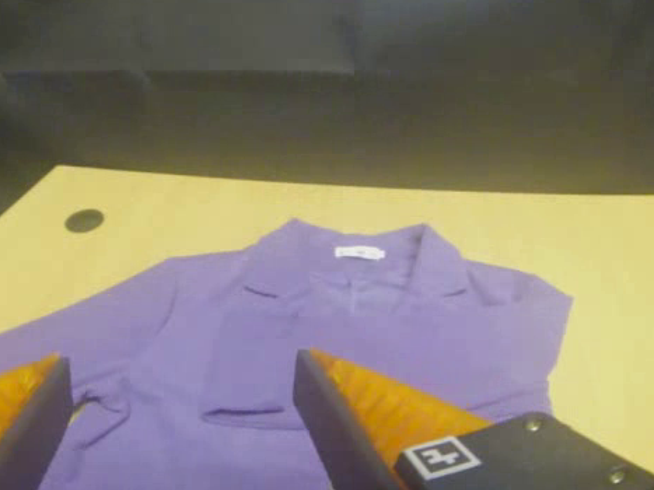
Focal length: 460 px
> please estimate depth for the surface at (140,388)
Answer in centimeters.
34.0 cm
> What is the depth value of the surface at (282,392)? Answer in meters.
0.351 m
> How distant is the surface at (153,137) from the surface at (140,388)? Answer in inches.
17.4 in
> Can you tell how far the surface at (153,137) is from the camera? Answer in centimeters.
61.6 cm
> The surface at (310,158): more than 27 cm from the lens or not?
Yes
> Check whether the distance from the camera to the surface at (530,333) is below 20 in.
Yes
